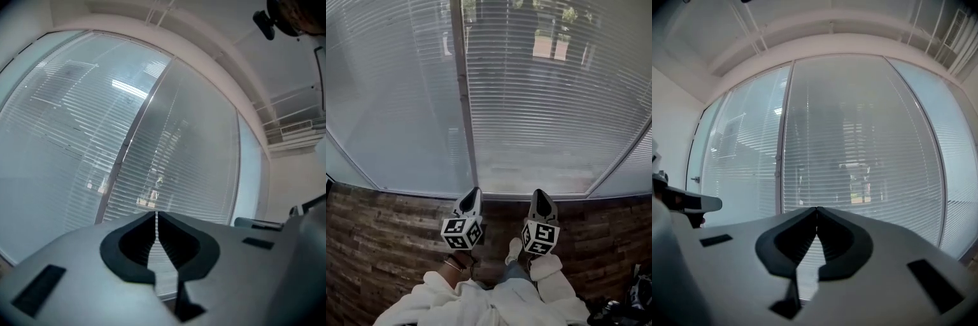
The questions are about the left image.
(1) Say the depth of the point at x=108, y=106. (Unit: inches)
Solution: ~19 inches
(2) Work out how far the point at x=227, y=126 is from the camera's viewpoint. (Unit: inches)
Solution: ~39 inches
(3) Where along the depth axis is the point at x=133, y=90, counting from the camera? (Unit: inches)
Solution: ~22 inches
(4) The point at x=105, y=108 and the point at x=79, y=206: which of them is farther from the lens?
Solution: The point at x=105, y=108
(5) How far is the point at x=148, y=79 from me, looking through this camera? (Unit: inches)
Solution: ~24 inches
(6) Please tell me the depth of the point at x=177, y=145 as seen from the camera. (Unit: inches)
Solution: ~26 inches
